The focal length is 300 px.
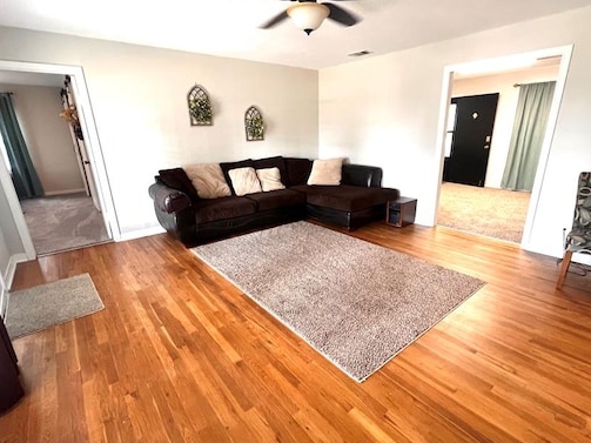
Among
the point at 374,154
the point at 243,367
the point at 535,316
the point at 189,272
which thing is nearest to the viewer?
the point at 243,367

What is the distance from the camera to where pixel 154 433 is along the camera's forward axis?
4.76ft

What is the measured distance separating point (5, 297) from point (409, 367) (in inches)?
134

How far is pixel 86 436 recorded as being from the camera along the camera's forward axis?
146 centimetres

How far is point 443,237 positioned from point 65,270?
445 cm

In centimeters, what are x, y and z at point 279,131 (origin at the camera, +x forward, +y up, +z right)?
(538, 162, -28)

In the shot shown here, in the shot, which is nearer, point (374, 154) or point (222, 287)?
point (222, 287)

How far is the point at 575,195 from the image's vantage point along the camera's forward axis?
2949mm

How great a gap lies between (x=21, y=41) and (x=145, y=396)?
380cm

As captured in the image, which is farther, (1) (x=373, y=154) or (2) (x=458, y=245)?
(1) (x=373, y=154)

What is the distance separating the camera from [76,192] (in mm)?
7547

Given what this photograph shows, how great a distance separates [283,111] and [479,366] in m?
4.78

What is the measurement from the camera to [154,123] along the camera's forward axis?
13.5 feet

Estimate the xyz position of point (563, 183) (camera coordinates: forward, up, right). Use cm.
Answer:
(302, 39, 284)

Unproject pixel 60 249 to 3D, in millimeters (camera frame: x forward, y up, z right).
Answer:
(3848, -360, -2942)

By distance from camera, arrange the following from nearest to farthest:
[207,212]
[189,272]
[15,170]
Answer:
[189,272] → [207,212] → [15,170]

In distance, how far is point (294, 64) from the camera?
5.06m

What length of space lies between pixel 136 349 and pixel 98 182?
271 cm

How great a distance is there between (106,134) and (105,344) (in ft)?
9.08

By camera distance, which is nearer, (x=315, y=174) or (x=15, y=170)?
(x=315, y=174)

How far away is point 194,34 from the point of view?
347 centimetres

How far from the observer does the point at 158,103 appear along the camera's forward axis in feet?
13.4

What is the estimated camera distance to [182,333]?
217 cm
